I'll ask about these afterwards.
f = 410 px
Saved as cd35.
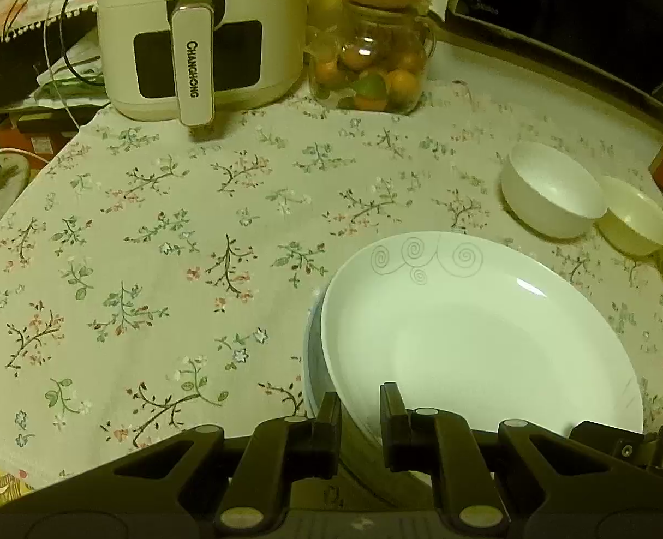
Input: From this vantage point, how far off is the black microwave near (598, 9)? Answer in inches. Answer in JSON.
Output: {"answer_in": 14.6}
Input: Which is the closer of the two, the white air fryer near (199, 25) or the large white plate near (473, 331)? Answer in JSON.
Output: {"answer": "large white plate"}
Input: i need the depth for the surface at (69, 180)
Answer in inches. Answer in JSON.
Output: {"answer_in": 13.0}
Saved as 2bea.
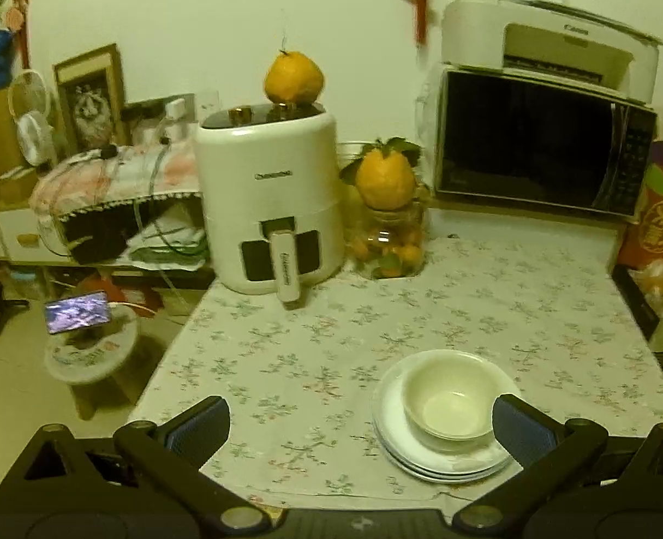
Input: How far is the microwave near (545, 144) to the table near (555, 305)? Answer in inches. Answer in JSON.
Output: {"answer_in": 11.9}
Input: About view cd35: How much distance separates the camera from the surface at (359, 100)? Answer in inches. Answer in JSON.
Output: {"answer_in": 16.6}
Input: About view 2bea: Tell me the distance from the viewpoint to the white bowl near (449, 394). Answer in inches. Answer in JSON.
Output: {"answer_in": 17.2}
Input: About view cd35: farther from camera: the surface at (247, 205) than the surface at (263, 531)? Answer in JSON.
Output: {"answer": true}
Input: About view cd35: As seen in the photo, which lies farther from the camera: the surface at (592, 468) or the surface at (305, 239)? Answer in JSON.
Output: {"answer": "surface at (305, 239)"}
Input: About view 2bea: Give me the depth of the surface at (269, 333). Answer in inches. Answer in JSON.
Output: {"answer_in": 23.9}
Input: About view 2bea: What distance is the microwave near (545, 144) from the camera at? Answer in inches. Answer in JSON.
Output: {"answer_in": 26.0}
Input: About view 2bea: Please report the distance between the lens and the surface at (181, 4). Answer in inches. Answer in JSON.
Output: {"answer_in": 36.4}
